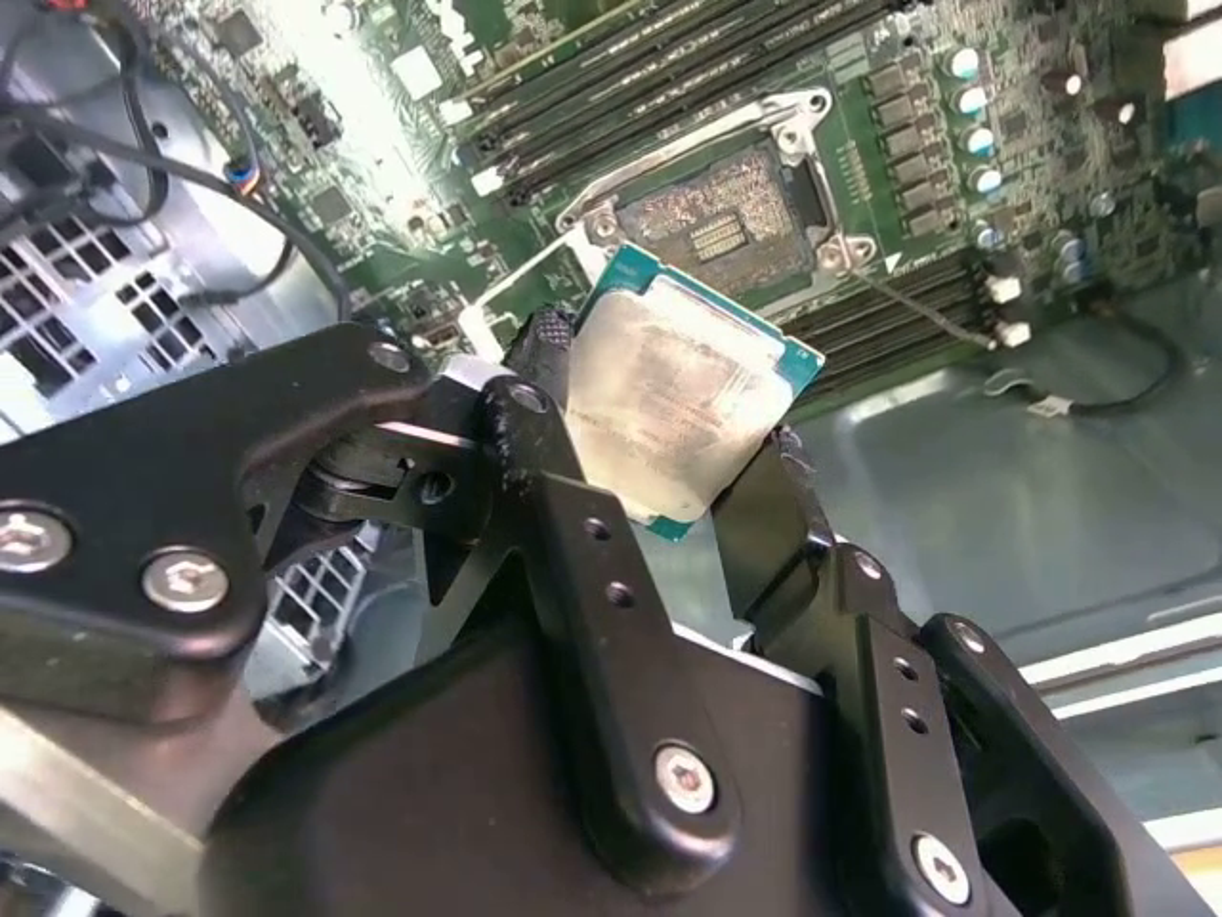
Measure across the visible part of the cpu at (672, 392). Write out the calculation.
True size ≈ 4.4 cm
Edge pixels: (577, 317), (753, 457)
Size in pixels = √((753 − 577)² + (457 − 317)²) = 225 px
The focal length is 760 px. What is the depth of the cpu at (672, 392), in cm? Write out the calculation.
Depth = focal length × true size ÷ size in pixels = 760 × 4.4 ÷ 225 = 14.9 cm
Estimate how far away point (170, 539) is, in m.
0.062
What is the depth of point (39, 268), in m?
0.251
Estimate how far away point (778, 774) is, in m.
0.077
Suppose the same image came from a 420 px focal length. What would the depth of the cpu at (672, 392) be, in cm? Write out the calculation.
Depth = focal length × true size ÷ size in pixels = 420 × 4.4 ÷ 225 = 8.2 cm
